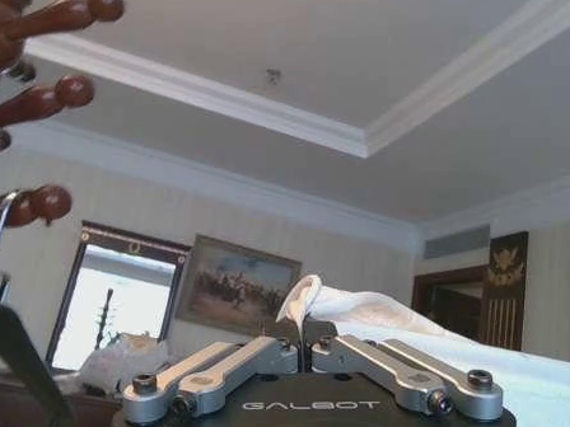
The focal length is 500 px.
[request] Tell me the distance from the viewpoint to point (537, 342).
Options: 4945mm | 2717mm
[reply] 2717mm
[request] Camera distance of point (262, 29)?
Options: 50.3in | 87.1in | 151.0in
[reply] 87.1in
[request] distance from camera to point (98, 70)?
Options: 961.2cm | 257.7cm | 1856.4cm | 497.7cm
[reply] 257.7cm
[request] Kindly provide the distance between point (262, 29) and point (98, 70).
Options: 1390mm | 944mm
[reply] 944mm
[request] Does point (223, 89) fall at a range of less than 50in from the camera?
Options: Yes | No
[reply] No
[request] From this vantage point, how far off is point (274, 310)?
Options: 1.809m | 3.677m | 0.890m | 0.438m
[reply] 3.677m
